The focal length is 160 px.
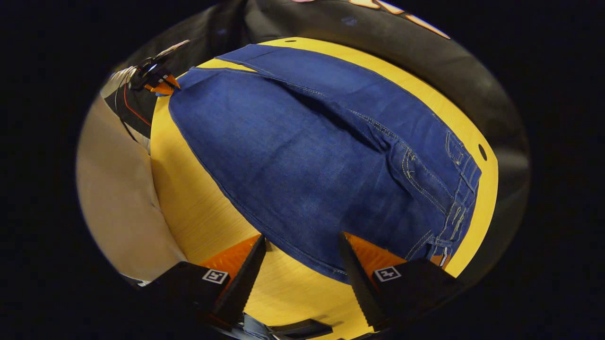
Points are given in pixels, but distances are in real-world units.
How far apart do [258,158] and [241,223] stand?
88 millimetres

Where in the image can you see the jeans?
(302,156)

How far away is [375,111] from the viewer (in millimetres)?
186

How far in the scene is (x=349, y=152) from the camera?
170 millimetres

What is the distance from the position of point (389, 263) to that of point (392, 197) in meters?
0.097

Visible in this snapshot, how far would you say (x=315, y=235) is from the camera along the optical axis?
0.471 ft

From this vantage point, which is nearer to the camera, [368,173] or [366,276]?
[366,276]

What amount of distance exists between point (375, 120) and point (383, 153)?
0.055m

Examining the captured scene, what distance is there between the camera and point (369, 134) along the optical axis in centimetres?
17.1

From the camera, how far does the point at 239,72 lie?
0.785ft

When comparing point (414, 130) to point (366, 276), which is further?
point (414, 130)

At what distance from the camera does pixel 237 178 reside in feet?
0.543

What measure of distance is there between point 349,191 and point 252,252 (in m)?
0.119

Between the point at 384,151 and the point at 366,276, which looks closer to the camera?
the point at 366,276

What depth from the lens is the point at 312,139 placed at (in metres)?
0.177

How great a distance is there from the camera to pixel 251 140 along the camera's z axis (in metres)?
0.179

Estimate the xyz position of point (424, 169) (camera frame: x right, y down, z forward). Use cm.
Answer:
(15.6, -0.7, 14.8)

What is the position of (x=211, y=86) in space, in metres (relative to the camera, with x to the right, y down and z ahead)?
(-0.199, -0.218, 0.230)
